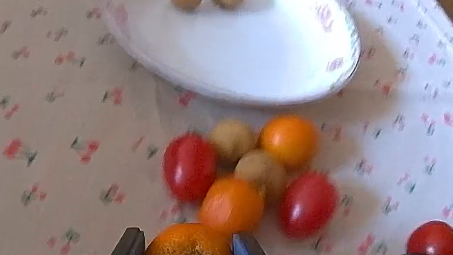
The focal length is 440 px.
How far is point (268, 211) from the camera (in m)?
0.24
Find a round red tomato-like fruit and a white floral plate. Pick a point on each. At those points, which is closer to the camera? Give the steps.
Round red tomato-like fruit: at (309, 202), depth ≈ 22.2 cm
White floral plate: at (289, 47), depth ≈ 32.5 cm
Compare the depths: 22.2 < 32.5
Closer to the camera: round red tomato-like fruit
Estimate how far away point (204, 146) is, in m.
0.23
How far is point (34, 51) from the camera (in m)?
0.28
